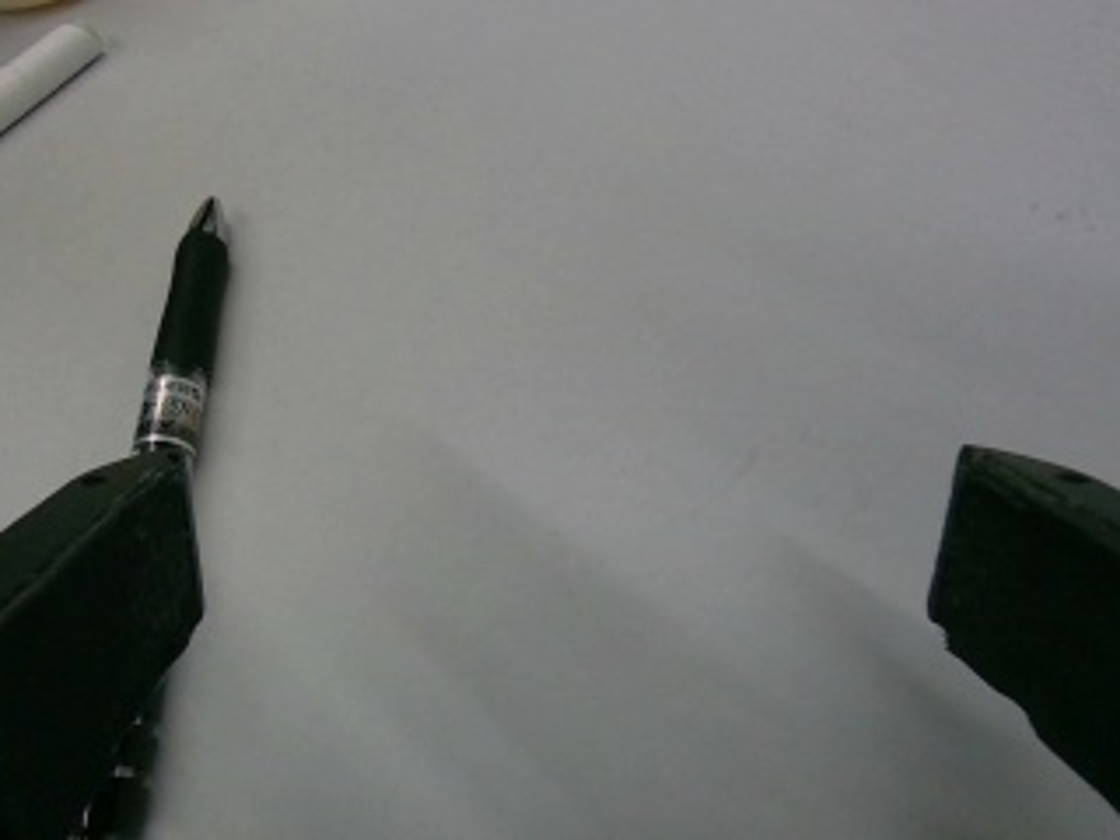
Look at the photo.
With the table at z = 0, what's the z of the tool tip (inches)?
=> 0.9 in
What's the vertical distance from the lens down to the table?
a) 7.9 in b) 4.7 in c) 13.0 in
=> b)
